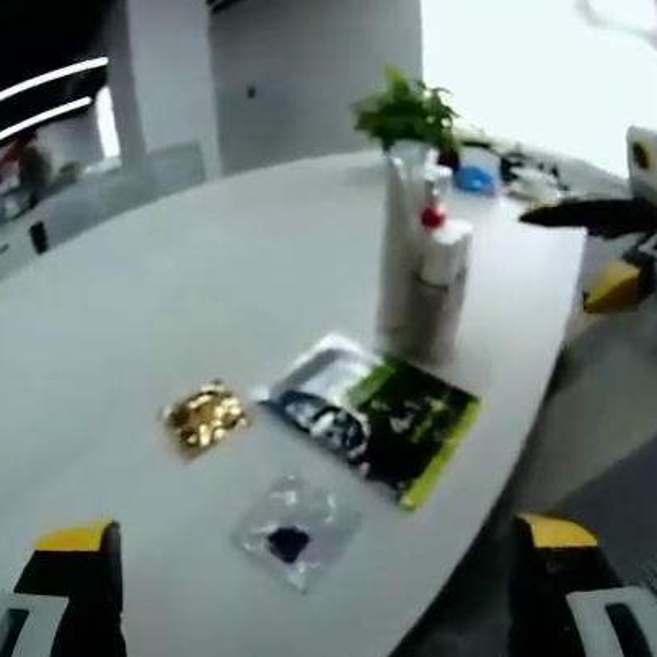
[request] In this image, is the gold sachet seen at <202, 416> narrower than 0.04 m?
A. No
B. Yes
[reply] A
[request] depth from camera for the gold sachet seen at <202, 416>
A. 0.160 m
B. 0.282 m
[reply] B
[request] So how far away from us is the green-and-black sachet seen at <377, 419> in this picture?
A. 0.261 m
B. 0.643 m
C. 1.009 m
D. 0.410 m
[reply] A
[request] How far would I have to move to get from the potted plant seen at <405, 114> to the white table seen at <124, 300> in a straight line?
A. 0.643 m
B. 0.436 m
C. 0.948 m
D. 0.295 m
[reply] C
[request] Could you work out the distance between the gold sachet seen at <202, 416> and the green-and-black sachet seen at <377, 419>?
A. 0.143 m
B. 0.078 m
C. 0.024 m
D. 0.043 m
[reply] A
